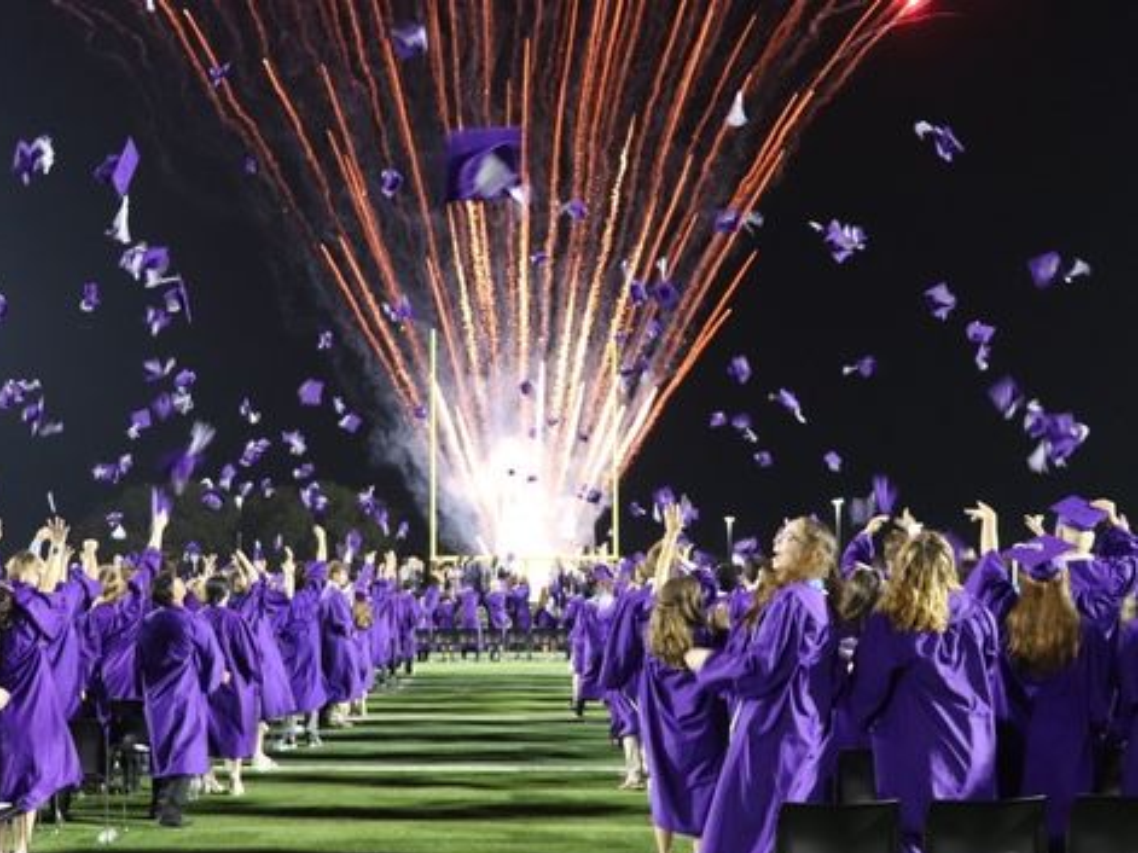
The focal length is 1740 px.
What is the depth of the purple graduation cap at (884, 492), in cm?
1400.0
